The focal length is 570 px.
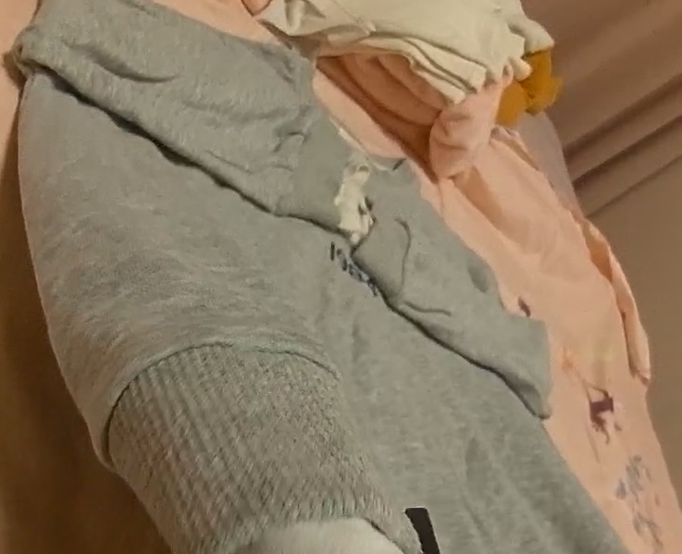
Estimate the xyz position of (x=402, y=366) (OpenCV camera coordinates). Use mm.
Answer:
(35, 51, 323)

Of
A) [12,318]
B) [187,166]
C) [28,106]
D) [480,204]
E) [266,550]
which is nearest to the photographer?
[266,550]

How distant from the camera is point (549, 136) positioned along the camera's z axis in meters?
1.375

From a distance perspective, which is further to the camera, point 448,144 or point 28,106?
point 448,144

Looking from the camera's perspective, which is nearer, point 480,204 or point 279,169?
point 279,169

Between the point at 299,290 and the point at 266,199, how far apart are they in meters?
0.062

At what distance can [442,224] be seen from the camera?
0.555m

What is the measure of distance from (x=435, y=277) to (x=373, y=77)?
26.4 cm

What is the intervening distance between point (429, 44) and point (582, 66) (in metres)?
1.137

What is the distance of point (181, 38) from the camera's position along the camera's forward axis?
36.0 centimetres

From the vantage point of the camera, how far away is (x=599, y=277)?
86.9 cm

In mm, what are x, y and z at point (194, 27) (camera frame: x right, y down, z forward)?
(-110, -195, 399)

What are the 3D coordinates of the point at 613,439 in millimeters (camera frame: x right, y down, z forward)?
(351, 198, 649)

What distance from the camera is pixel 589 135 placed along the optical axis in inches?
63.24

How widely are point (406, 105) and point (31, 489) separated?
21.69 inches

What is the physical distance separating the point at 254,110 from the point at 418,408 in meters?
0.215

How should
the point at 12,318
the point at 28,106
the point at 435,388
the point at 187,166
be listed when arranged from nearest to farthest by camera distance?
the point at 12,318, the point at 28,106, the point at 187,166, the point at 435,388

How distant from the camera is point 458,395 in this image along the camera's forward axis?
361 millimetres

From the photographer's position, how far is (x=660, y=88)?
1.471 meters

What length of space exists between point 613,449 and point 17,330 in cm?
66.8

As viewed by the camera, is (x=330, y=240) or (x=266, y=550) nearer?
(x=266, y=550)

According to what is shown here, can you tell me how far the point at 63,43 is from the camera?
24.4 cm

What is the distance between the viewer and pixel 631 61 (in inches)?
55.59
